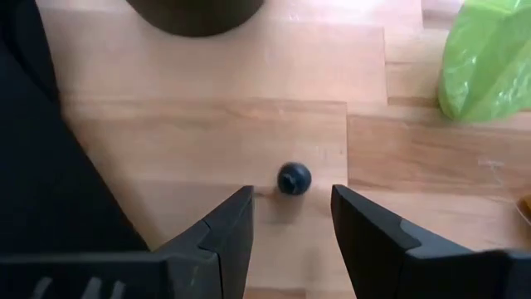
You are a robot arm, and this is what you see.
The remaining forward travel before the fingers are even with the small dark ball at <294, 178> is 10 millimetres.
